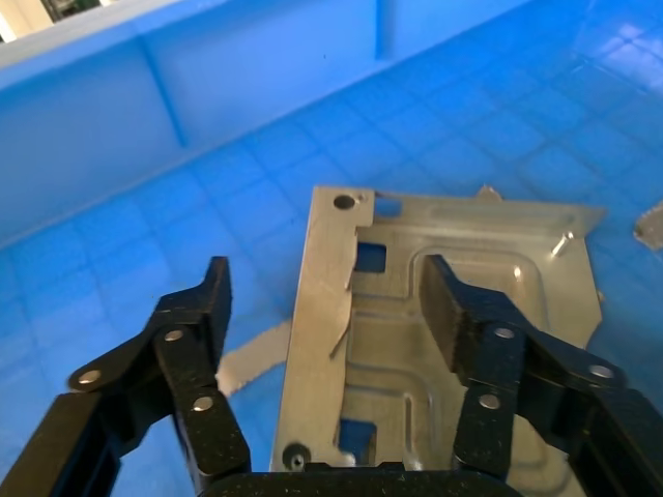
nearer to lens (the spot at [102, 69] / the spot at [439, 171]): The spot at [102, 69]
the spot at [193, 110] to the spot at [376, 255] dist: 15.2 centimeters
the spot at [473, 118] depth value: 32.2 centimeters
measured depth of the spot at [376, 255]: 24.6 centimeters
